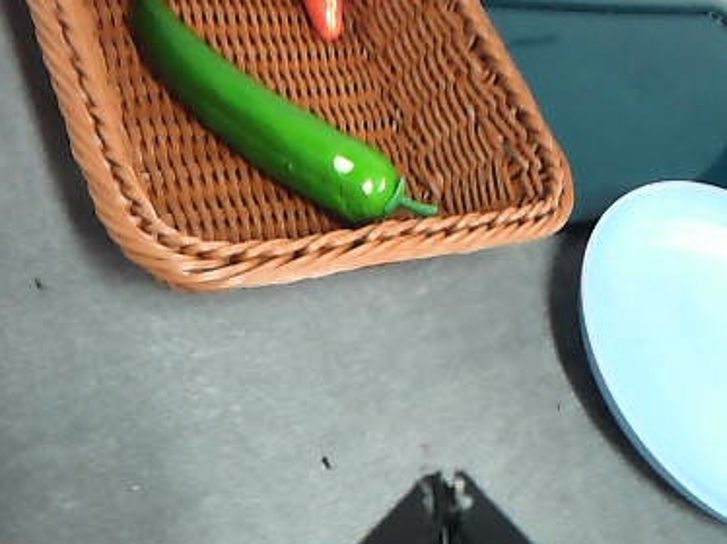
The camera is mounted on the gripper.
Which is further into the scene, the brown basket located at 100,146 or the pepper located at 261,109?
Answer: That would be the pepper.
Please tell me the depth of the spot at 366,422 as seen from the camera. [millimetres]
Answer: That's 348 millimetres.
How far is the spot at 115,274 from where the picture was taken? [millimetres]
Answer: Approximately 344 millimetres.
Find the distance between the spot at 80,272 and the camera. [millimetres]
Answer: The camera is 340 millimetres from the spot at 80,272.
